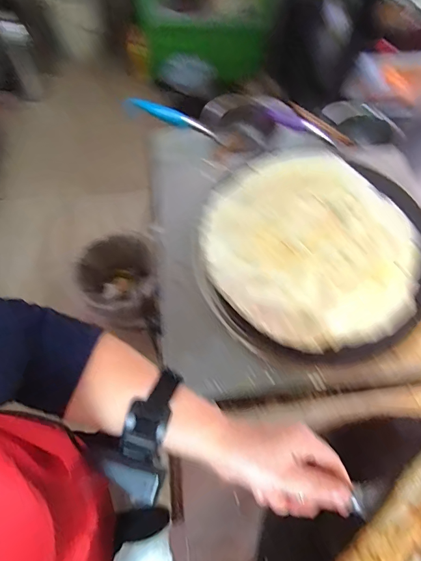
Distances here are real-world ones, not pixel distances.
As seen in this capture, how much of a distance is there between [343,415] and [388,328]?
0.468ft

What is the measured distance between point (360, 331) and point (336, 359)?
0.06 metres

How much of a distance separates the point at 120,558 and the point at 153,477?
3.113ft

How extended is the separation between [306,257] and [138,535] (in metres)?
1.01

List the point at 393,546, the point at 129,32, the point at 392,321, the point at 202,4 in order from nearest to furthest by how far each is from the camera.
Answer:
1. the point at 393,546
2. the point at 392,321
3. the point at 202,4
4. the point at 129,32

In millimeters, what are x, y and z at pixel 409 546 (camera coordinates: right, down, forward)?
(153, 204, 276)

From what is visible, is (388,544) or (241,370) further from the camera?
(241,370)

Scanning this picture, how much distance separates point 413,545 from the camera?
0.28m

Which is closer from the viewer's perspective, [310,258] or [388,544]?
[388,544]

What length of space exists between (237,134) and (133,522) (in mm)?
1140

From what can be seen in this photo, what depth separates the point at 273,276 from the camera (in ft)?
1.82

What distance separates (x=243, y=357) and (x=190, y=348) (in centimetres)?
8.1

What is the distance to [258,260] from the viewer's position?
0.56 m

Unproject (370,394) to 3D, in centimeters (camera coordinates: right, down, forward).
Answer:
(22.9, 16.3, 51.5)

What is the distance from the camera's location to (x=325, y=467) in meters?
0.32

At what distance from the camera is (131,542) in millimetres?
1058

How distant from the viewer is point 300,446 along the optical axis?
32.5 centimetres

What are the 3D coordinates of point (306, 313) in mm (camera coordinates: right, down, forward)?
(142, 48, 535)

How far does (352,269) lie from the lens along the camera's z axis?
0.56 metres

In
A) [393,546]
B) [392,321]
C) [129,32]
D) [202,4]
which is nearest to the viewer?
[393,546]

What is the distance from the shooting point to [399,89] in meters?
1.32

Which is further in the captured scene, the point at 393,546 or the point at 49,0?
the point at 49,0

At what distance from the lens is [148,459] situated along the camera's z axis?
320 millimetres
